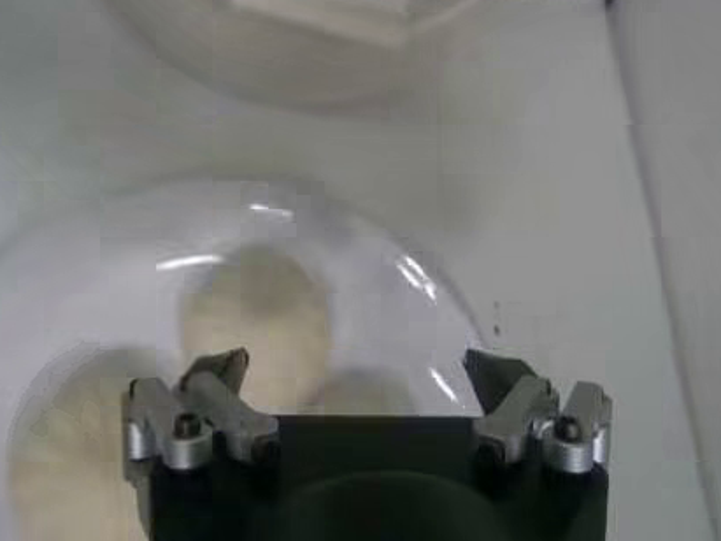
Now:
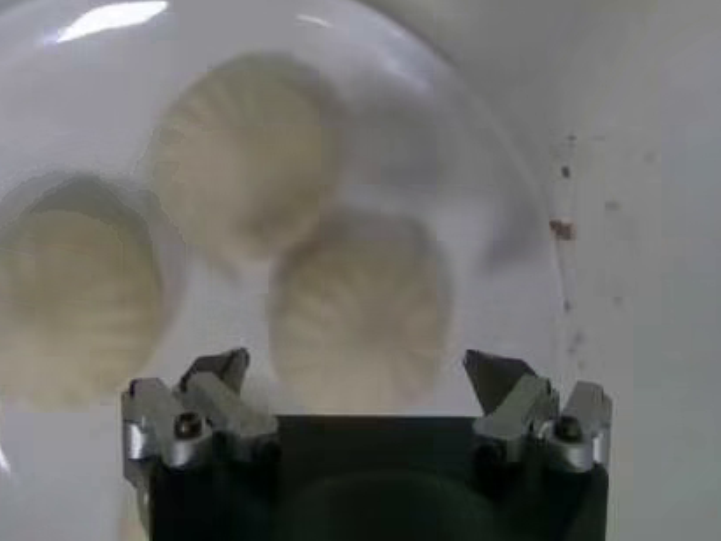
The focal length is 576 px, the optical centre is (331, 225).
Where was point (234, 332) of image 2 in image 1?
hidden
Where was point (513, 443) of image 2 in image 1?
on the gripper
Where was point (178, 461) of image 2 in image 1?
on the gripper
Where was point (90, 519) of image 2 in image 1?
out of view
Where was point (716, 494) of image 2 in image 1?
out of view
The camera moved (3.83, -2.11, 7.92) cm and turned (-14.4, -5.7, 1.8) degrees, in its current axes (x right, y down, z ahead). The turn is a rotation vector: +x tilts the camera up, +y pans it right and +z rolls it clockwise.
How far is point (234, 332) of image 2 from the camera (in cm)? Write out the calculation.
In image 1: hidden, so can't triangulate
Estimated depth ≈ 25.9 cm
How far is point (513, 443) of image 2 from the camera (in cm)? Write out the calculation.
In image 1: it moves with the camera, so can't triangulate
Estimated depth ≈ 14.6 cm
